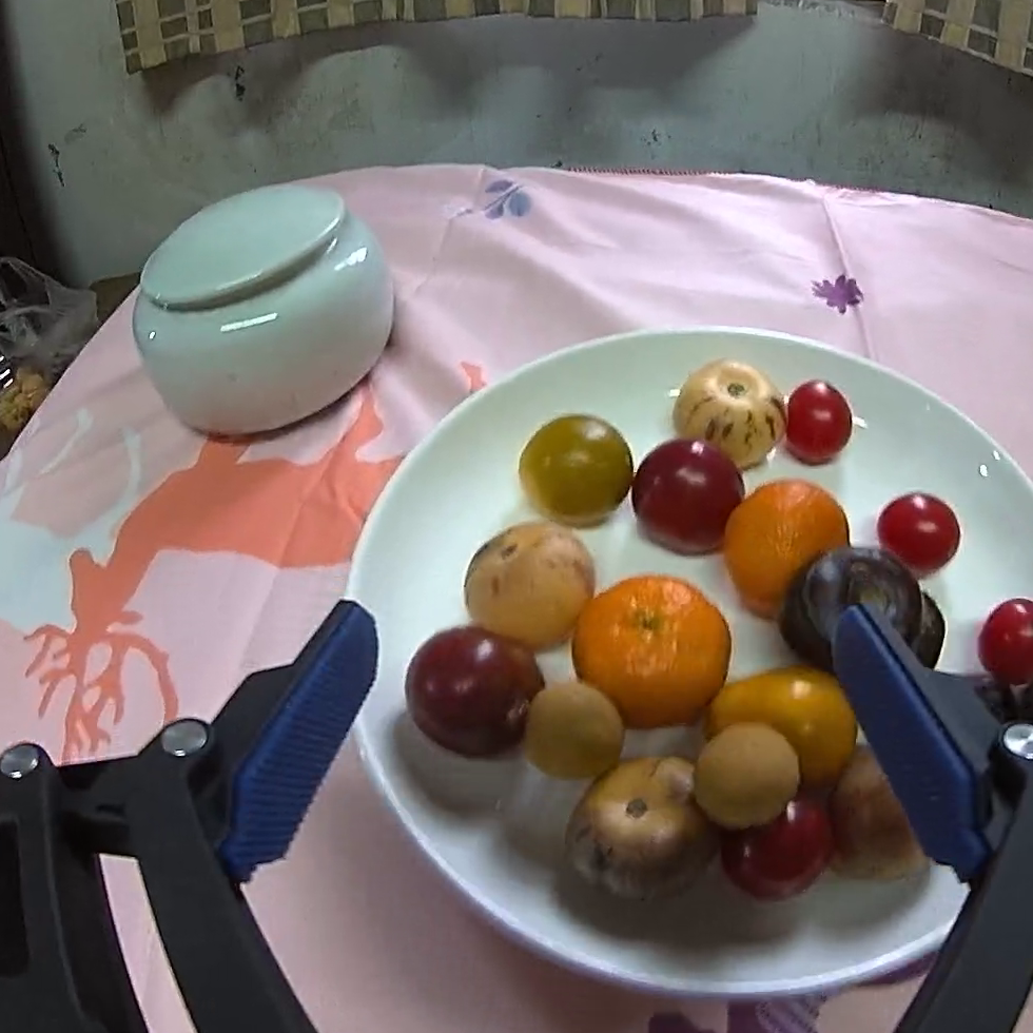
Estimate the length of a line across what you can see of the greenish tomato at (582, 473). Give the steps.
Real span ≈ 3.9 cm
Endpoints: (531, 435), (621, 502)
Span in pixels = √((621 − 531)² + (502 − 435)²) = 112 px
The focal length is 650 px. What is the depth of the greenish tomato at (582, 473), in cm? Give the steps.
Distance = focal length × real span ÷ span in pixels = 650 × 3.9 ÷ 112 = 22.6 cm
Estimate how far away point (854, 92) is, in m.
0.779
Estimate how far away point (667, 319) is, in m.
0.324
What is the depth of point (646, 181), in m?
0.443
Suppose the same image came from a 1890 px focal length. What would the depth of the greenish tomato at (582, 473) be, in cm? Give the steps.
Distance = focal length × real span ÷ span in pixels = 1890 × 3.9 ÷ 112 = 65.8 cm
